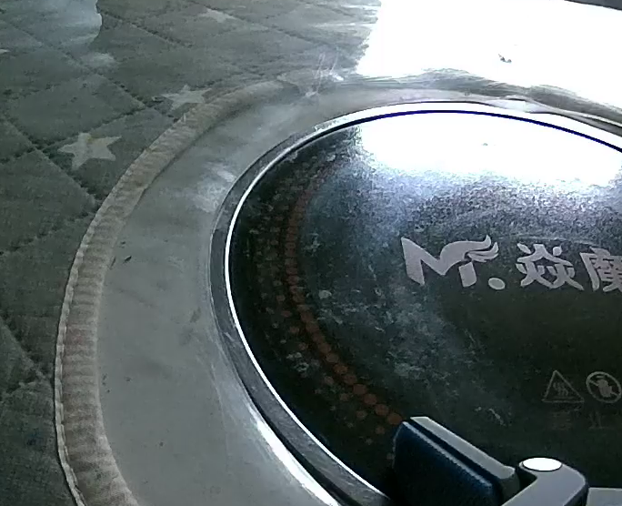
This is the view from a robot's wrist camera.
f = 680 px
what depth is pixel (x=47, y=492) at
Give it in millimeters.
roughly 141 millimeters
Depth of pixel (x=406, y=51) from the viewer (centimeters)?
roughly 36.7 centimeters
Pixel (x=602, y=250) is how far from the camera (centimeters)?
roughly 24.1 centimeters
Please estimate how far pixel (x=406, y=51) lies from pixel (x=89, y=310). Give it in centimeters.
roughly 24.9 centimeters
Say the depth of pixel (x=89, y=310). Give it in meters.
roughly 0.191 meters
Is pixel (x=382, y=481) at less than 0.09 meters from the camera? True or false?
false
